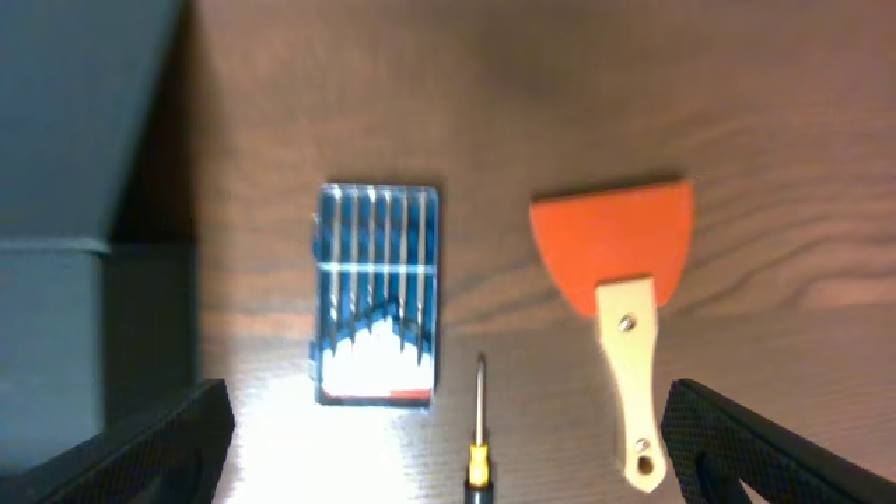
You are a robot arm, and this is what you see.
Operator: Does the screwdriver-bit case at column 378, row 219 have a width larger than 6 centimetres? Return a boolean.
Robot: true
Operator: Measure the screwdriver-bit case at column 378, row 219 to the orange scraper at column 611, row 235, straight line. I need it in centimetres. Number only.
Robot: 13.9
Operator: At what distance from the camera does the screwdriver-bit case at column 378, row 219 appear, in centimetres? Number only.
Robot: 27.6
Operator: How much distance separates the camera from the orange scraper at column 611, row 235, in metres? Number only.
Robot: 0.268
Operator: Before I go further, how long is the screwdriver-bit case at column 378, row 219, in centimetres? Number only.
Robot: 13.5
